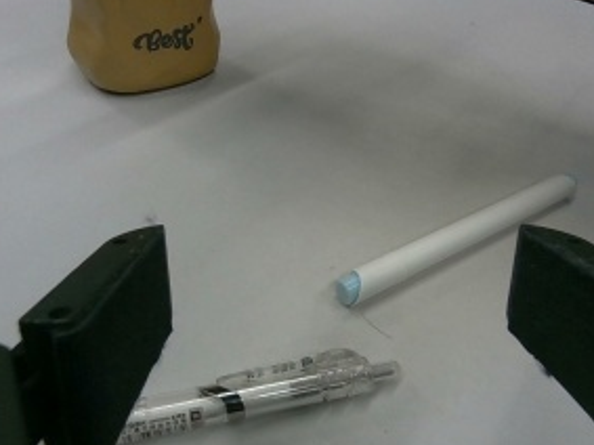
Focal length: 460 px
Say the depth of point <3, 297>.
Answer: 0.165 meters.
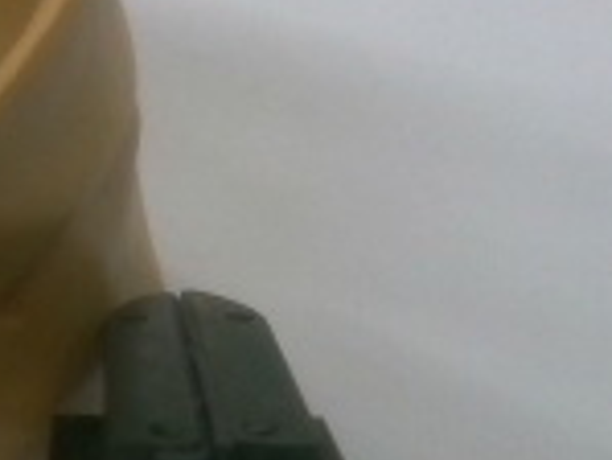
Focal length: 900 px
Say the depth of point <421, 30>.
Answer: 0.175 meters.
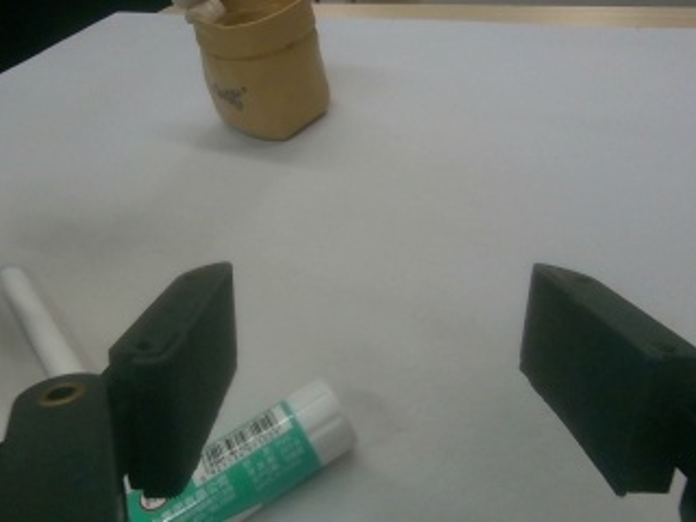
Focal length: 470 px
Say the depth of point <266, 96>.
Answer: 0.292 meters.
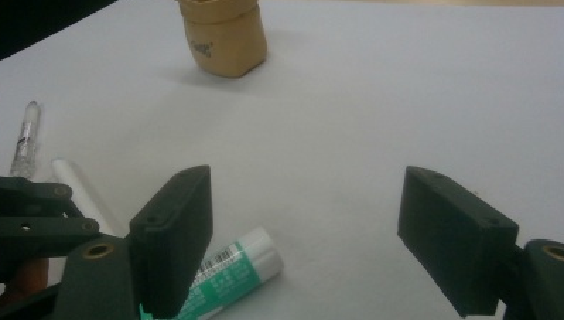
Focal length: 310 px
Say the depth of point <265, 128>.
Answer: 0.255 meters.
